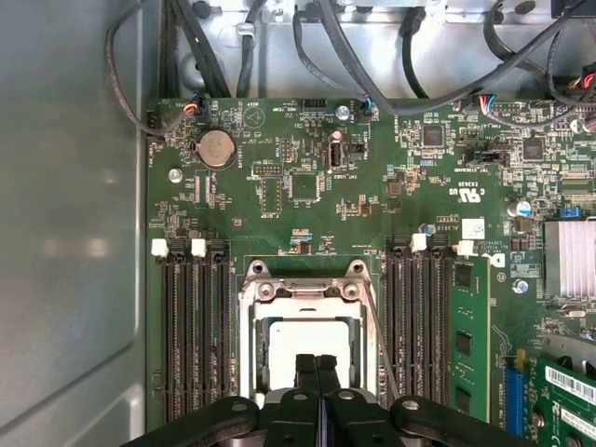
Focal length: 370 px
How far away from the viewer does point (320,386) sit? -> I'd estimate 5 inches.
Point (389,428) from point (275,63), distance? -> Close to 8 inches.
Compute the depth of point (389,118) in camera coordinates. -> Its depth is about 8 inches.
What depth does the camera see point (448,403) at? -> 8 inches.
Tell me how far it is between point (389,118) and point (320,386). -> approx 6 inches
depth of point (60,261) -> Roughly 5 inches.
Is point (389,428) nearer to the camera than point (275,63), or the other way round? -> Closer: point (389,428)
